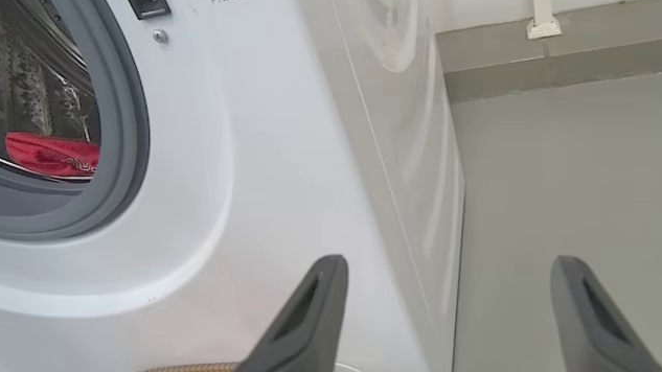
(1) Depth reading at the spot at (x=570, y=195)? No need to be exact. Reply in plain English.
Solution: The spot at (x=570, y=195) is at a depth of 79 centimetres.
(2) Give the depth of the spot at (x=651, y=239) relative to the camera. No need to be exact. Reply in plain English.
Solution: The z-distance from the camera to the spot at (x=651, y=239) is 65 centimetres.
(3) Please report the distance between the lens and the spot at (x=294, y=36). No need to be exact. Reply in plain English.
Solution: The spot at (x=294, y=36) is at a depth of 32 centimetres.
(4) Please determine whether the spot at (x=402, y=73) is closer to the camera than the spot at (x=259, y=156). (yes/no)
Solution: No
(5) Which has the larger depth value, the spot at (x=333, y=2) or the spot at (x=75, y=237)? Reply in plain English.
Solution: Between the spot at (x=333, y=2) and the spot at (x=75, y=237), the more distant from the lens is the spot at (x=75, y=237).
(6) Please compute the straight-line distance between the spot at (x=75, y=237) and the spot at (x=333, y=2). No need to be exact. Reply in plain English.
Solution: The spot at (x=75, y=237) and the spot at (x=333, y=2) sit about 32 centimetres from each other.
